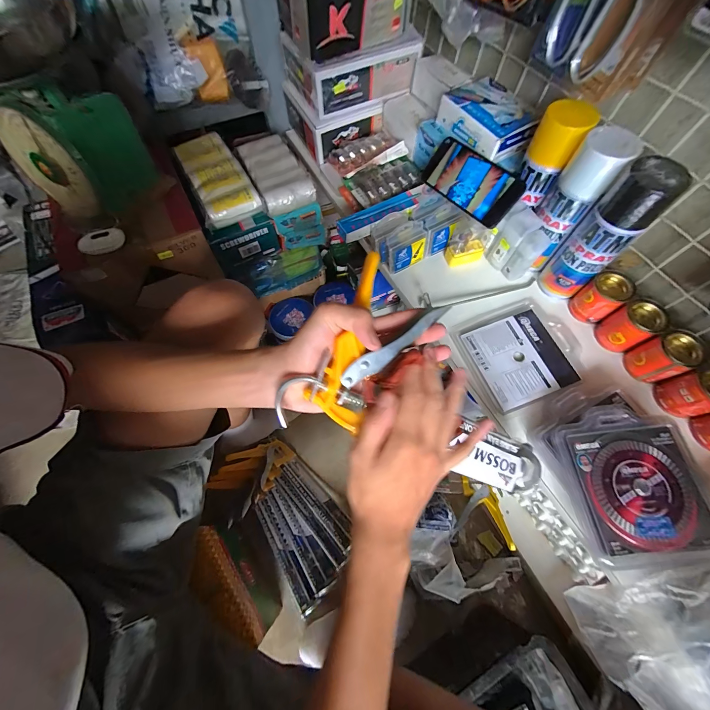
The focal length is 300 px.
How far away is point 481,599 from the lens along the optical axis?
2.075 feet

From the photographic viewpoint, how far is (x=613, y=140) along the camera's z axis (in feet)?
1.179

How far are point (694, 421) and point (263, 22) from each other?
0.953m

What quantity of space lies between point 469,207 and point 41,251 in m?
0.758

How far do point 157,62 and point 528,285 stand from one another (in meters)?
0.763

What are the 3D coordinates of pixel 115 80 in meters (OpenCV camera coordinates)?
(-0.419, -0.480, 0.525)

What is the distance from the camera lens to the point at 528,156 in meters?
0.439

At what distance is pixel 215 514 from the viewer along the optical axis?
2.057 feet

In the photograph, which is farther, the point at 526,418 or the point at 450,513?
the point at 450,513

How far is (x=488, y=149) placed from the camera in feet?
1.543

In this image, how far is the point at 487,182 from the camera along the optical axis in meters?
0.465

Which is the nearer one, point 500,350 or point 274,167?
point 500,350

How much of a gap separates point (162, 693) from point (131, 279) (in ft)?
1.797

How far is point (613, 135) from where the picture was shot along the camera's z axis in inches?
14.23

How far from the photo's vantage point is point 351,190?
22.70 inches

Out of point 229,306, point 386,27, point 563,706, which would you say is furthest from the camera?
point 386,27

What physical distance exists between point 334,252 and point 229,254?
0.384 m

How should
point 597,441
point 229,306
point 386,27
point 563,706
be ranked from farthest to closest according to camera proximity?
point 386,27 → point 563,706 → point 597,441 → point 229,306

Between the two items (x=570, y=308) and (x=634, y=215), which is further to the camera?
(x=570, y=308)

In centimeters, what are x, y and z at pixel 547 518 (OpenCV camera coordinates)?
(37.1, 31.6, 57.9)

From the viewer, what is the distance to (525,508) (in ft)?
2.084

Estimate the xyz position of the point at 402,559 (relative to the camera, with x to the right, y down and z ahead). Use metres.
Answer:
(0.040, 0.173, 0.254)

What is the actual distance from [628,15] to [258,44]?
0.580 m
